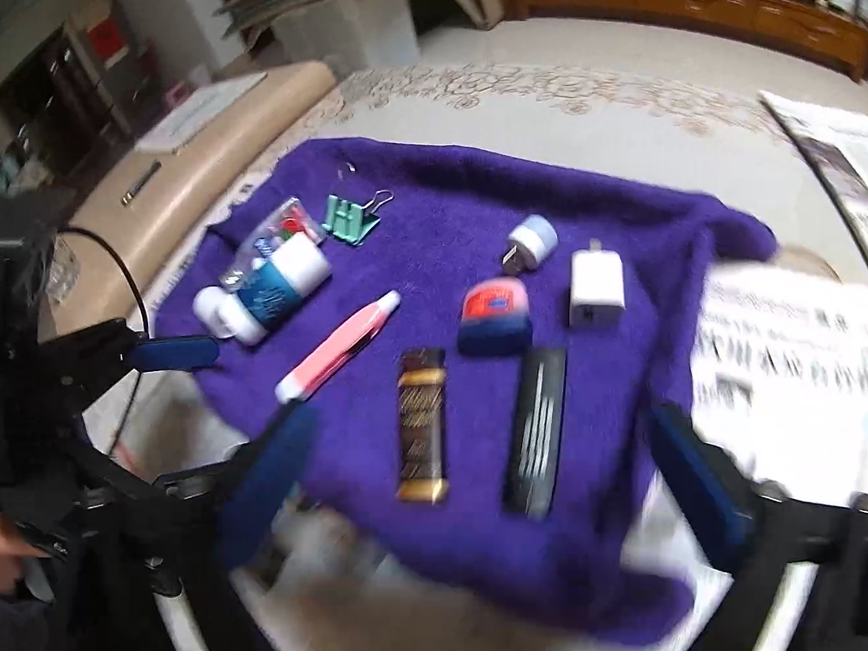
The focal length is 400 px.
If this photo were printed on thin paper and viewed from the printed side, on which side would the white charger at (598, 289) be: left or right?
right

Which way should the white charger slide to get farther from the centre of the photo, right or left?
right

